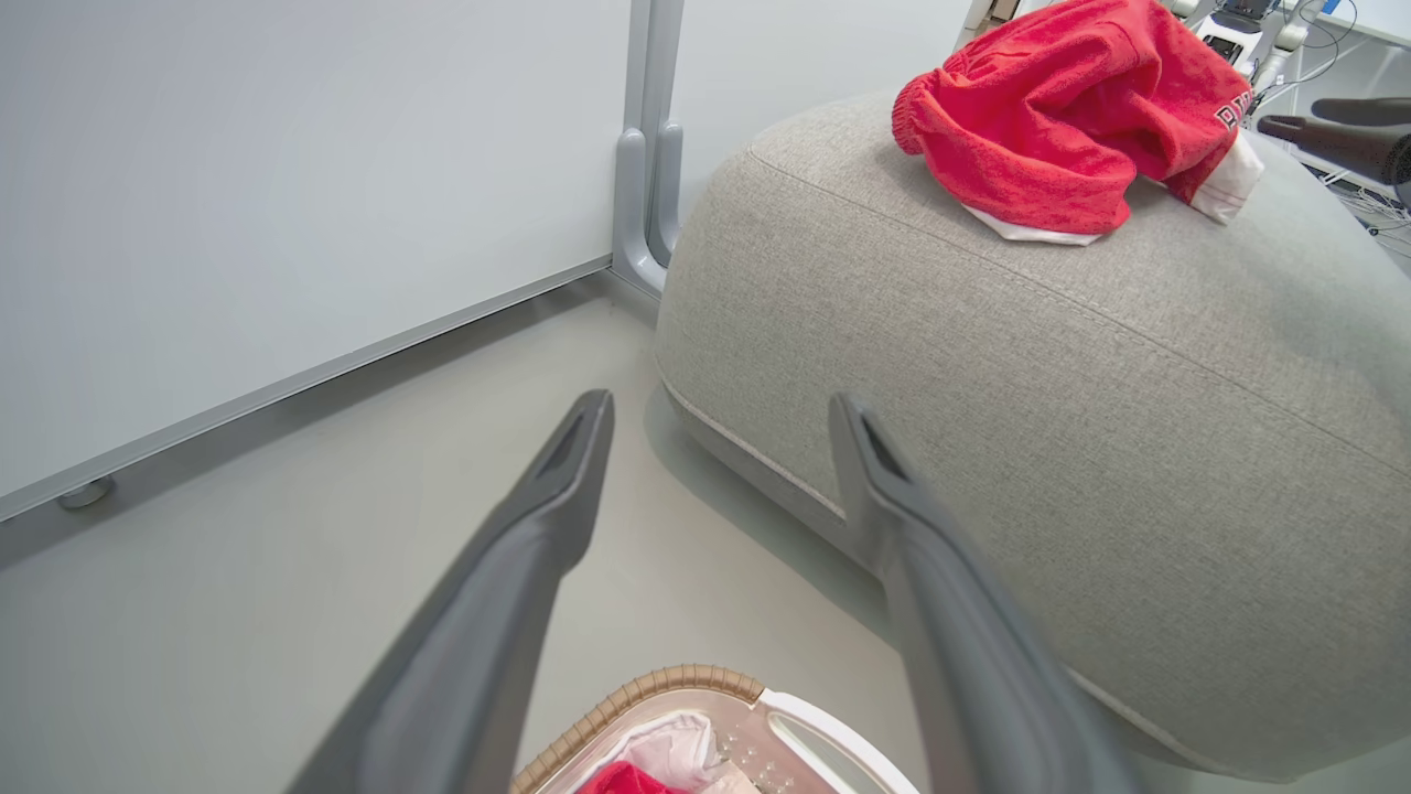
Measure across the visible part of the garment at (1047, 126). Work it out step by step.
Physical size ≈ 20.8 cm
Edges: (903, 149), (1250, 95)
Size in pixels = √((1250 - 903)² + (149 - 95)²) = 351 px
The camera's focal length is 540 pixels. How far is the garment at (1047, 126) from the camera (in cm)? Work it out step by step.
Distance from the camera = focal length · physical size / size in pixels = 540 · 20.8 / 351 = 32.0 cm
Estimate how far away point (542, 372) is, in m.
0.630
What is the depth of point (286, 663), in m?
0.365
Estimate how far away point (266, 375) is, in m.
0.443
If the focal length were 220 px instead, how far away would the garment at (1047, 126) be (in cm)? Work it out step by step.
Distance from the camera = focal length · physical size / size in pixels = 220 · 20.8 / 351 = 13.0 cm
